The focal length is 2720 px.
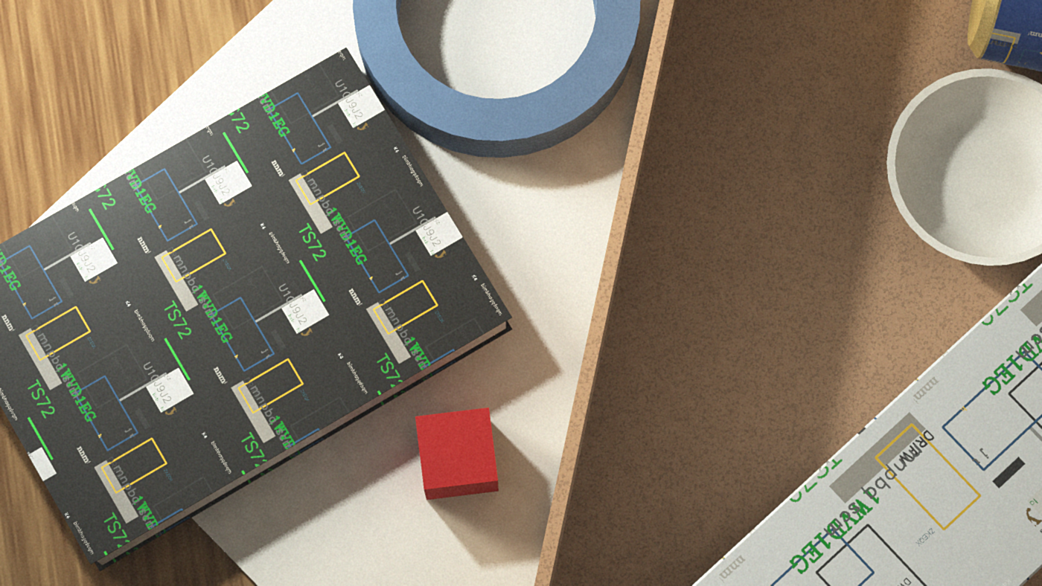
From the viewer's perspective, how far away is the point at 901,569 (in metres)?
0.93

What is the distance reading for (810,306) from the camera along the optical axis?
102.3 cm

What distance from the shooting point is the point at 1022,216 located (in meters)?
1.03

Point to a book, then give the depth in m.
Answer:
(231, 308), 1.003 m

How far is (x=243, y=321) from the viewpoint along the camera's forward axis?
1002mm

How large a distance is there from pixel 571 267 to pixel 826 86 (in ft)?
0.40

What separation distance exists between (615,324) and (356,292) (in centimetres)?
9.9

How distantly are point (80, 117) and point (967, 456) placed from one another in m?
0.36

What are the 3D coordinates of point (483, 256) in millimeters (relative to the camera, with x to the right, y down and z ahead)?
(-14, -14, 1031)

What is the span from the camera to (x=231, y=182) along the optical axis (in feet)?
3.32

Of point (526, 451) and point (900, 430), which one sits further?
point (526, 451)

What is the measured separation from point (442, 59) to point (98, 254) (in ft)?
0.50

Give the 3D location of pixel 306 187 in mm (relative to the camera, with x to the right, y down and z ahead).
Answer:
(-80, -39, 1013)

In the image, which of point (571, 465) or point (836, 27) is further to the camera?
point (836, 27)

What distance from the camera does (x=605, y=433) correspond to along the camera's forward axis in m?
1.01

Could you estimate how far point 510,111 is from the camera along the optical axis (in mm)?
1018

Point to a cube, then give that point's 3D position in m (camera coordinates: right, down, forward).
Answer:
(457, 454), at (-0.023, 0.058, 0.987)

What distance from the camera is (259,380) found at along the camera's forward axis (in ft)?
3.27

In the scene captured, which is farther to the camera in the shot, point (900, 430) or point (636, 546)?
point (636, 546)
